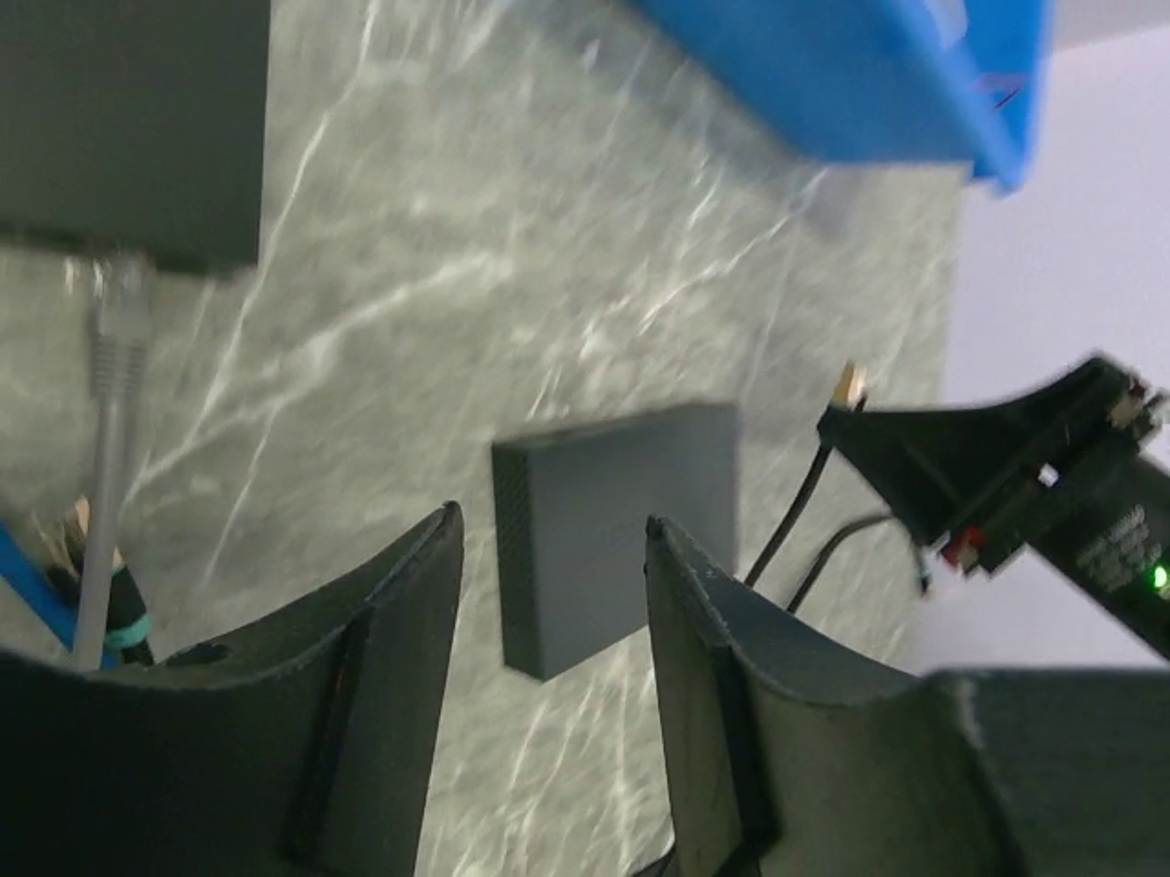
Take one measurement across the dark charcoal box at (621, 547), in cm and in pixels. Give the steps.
True size: about 10.1 cm
Edge pixels: (613, 421), (627, 634)
Size in the image = sqrt((627 - 613)^2 + (634 - 421)^2) = 213 px
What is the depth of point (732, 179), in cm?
41.3
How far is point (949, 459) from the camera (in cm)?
30.8
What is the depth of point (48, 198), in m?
0.157
